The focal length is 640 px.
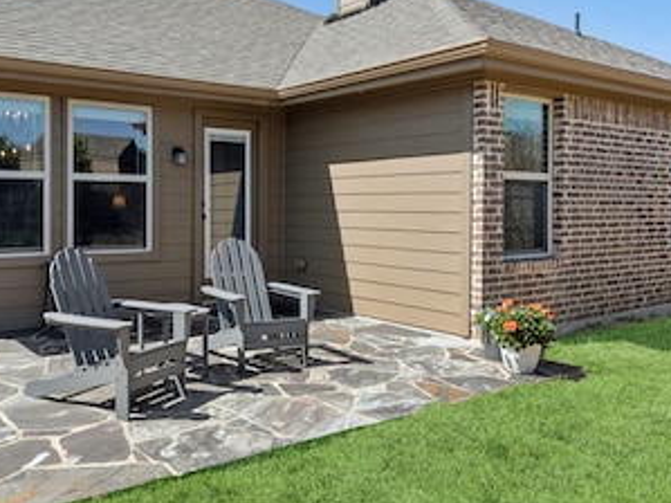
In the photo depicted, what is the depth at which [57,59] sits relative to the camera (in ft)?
18.9

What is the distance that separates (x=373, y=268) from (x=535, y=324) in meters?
2.18

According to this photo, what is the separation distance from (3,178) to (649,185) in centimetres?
702

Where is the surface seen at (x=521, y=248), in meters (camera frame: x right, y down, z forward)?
(1.79, -0.06, 6.63)

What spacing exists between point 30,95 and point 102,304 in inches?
101

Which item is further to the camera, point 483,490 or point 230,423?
point 230,423

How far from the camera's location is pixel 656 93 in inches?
284

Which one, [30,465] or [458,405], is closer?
[30,465]

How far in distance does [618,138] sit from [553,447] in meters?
4.65

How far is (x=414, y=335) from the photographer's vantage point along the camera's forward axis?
634 cm

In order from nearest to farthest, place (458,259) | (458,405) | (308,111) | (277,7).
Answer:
1. (458,405)
2. (458,259)
3. (308,111)
4. (277,7)

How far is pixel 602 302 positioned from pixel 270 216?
12.5ft

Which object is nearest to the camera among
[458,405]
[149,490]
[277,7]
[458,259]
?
[149,490]

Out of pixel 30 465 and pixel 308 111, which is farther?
pixel 308 111

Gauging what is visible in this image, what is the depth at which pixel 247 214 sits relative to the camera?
25.4 ft

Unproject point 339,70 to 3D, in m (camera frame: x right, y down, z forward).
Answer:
(0.03, -1.95, 6.82)

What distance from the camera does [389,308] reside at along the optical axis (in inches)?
272

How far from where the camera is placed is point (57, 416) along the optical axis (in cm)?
381

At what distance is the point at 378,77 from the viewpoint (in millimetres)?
6210

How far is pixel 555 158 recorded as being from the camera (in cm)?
675

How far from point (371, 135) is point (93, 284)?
135 inches

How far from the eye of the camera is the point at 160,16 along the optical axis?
8.02 metres

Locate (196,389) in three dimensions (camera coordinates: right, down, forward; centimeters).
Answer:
(-98, 95, 448)
